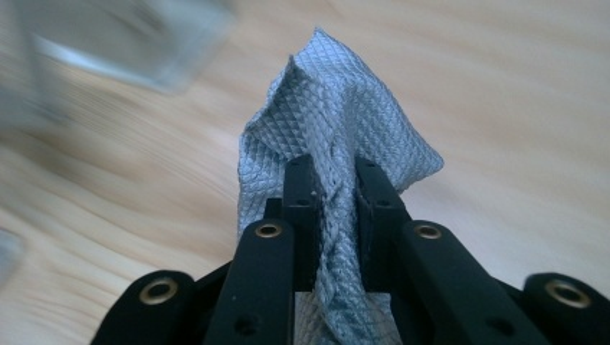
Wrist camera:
Report the depth value at the surface at <143, 107>. [meters]
0.19 meters
Camera-to-grey cloth at <338, 117> range? [meters]
0.11 meters
How far back from the lens is the surface at <495, 15>? [meters]
0.21 meters
Which sits further from the lens, the surface at <366, 230> or the surface at <443, 98>?
the surface at <443, 98>
